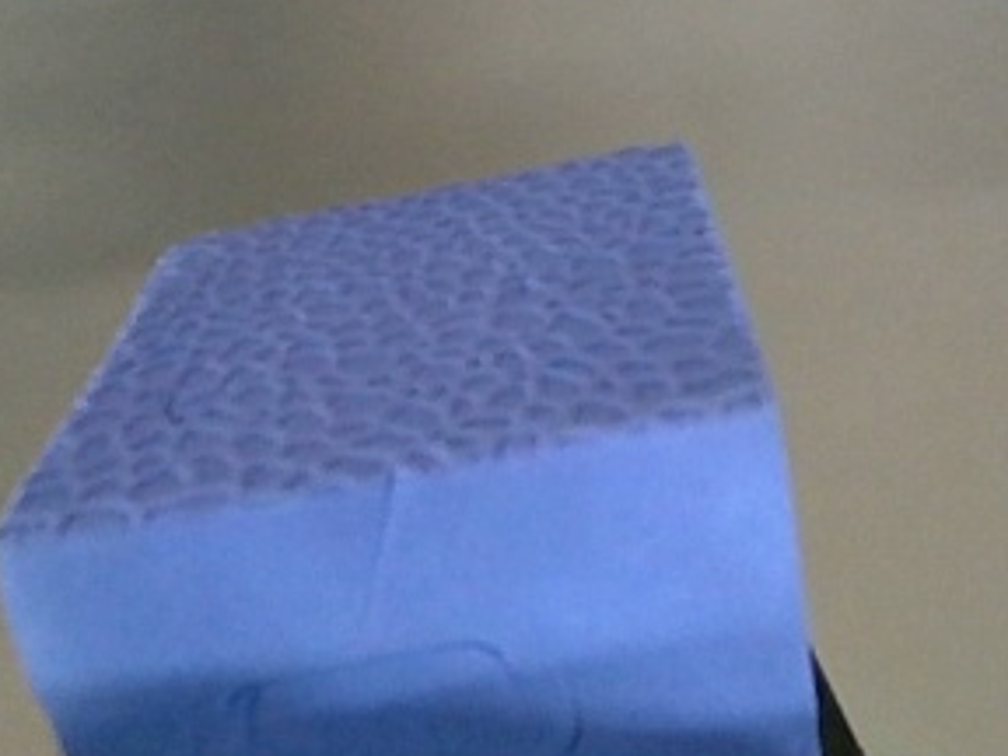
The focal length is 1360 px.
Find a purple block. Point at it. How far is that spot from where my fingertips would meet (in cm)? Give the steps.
Where the fingertips would meet: pixel (510, 677), depth ≈ 16.4 cm
Purple block: pixel (400, 572), depth ≈ 9.8 cm
Ahead = object depth - fingertip depth = 9.8 - 16.4 = -6.6 cm
Right of the fingertips ≈ -0.4 cm
Down from the fingertips ≈ -3.2 cm
Distance = √(ahead² + right² + down²) = √((-6.6)² + (-0.4)² + (-3.2)²) = 7.3 cm
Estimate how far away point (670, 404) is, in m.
0.099
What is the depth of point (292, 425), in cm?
10.6
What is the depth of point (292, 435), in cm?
10.5
